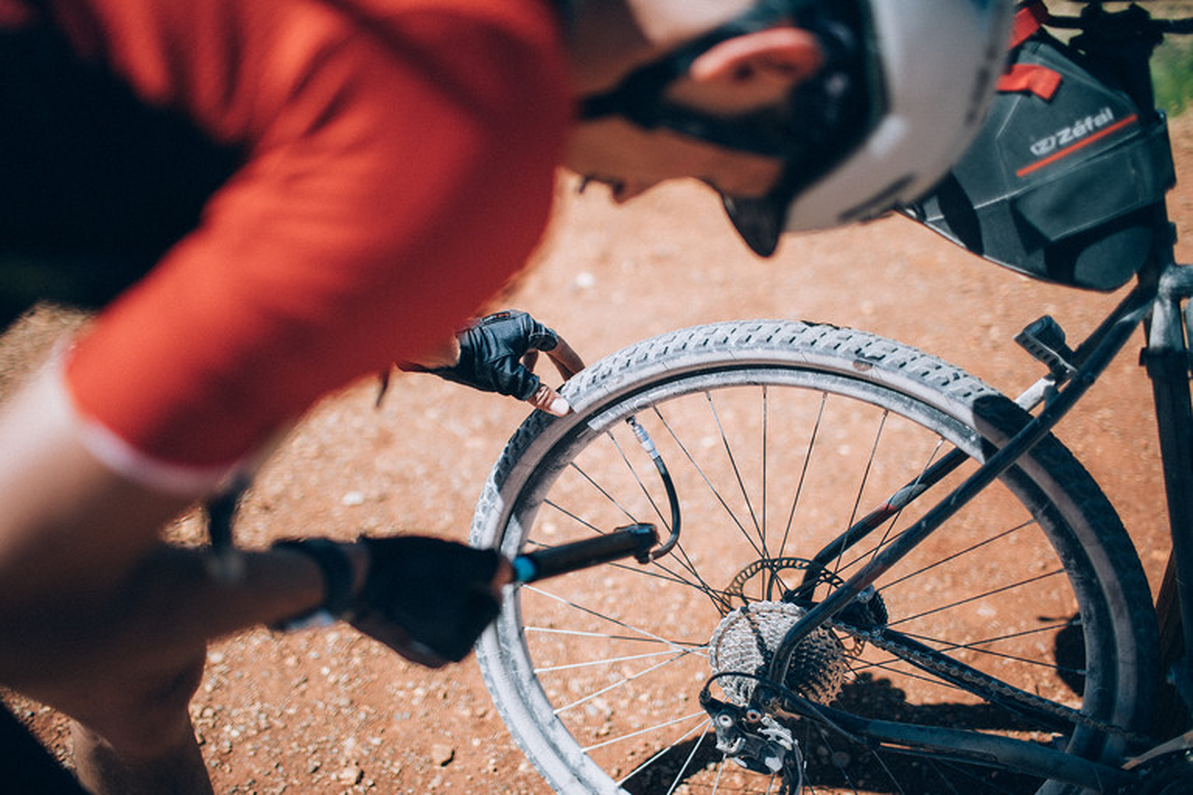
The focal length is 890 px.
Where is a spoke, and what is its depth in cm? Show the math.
Position in the image: (977, 598)
Edges: (887, 626), (1063, 571)
Span in pixels = √((1063 - 887)² + (626 - 571)²) = 184 px
Actual span ≈ 21.4 cm
Depth = focal length × actual span / span in pixels = 890 × 21.4 / 184 = 103.5 cm
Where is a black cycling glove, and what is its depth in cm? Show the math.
Position in the image: (409, 595)
Edges: (276, 545), (500, 607)
Span in pixels = √((500 - 276)² + (607 - 545)²) = 232 px
Actual span ≈ 16.9 cm
Depth = focal length × actual span / span in pixels = 890 × 16.9 / 232 = 64.8 cm
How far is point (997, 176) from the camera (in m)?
0.73
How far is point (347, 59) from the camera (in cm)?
45.2
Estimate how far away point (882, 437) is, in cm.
144.7
